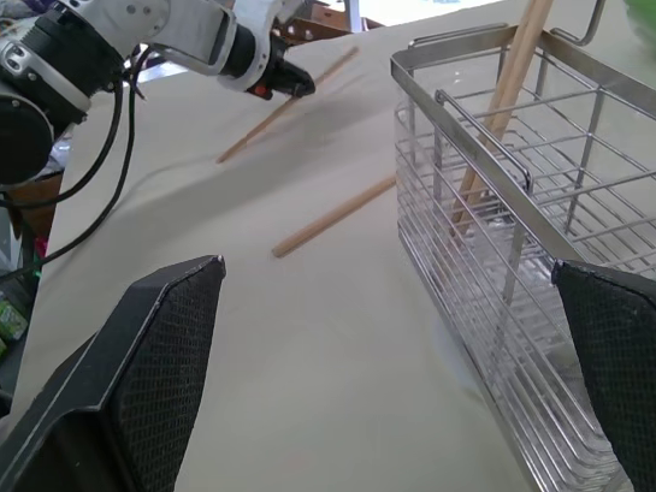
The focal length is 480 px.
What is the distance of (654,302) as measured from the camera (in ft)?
0.24

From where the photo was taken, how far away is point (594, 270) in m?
0.09

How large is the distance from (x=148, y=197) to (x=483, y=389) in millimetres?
334

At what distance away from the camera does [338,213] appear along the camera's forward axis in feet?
1.26

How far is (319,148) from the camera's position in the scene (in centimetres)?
46.7

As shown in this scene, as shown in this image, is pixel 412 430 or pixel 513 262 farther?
pixel 412 430

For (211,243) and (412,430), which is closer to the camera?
(412,430)

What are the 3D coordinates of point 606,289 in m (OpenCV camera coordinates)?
(0.049, 0.008, 0.084)

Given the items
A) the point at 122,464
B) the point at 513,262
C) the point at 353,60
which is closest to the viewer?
the point at 122,464

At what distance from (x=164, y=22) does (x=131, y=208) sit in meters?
0.16

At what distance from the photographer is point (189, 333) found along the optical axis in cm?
8.0

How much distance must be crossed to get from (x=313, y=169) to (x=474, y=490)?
11.87 inches

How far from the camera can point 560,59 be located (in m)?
0.24

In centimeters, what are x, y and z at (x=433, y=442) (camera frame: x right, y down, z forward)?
(5.3, 9.9, 23.8)

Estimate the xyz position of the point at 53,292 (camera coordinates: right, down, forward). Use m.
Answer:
(-0.214, 0.037, 0.362)

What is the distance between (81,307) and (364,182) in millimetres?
248

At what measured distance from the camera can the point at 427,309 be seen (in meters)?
0.30

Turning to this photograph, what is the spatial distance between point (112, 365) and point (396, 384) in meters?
0.23

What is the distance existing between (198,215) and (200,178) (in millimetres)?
58

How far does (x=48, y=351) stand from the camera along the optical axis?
320 mm

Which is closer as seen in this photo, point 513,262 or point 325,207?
point 513,262

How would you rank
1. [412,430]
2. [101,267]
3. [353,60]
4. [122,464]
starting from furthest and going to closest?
1. [353,60]
2. [101,267]
3. [412,430]
4. [122,464]

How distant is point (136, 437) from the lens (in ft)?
0.20
